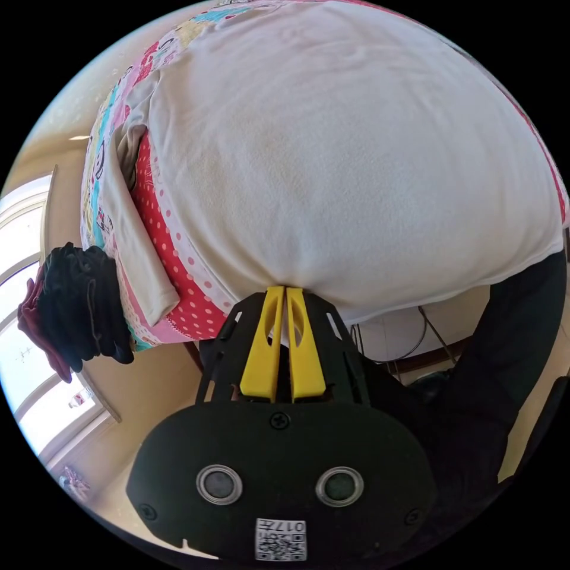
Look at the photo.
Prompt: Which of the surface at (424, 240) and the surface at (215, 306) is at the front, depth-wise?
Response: The surface at (424, 240).

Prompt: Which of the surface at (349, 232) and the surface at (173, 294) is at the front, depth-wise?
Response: The surface at (349, 232).

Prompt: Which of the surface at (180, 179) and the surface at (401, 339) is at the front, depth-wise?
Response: The surface at (180, 179).

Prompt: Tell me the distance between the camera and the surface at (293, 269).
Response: ~121 millimetres.

